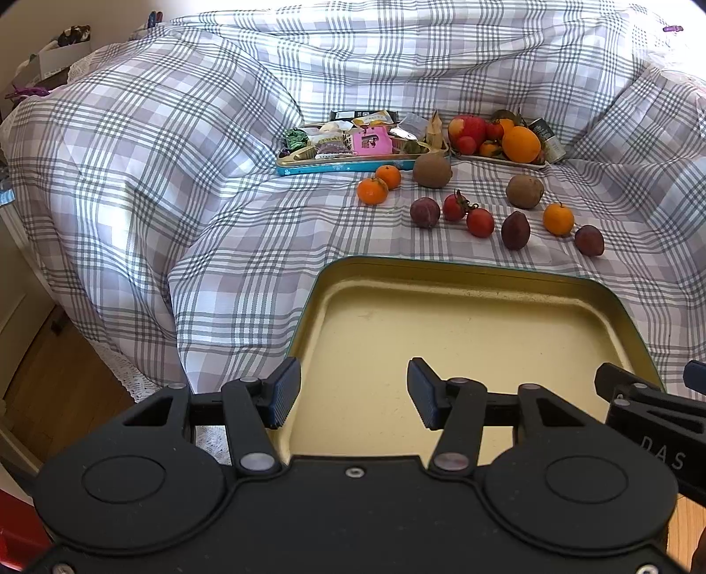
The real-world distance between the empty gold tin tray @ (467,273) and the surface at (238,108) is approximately 0.485 m.
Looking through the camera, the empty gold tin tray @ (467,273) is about 0.298 m away.
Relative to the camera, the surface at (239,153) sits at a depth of 0.505 m.
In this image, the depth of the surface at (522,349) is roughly 0.268 m.
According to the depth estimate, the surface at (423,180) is 0.459 m from the camera.
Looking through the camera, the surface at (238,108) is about 0.500 m away.
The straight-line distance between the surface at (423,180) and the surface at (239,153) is 0.309 m.
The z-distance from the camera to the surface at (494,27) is 0.447 m.
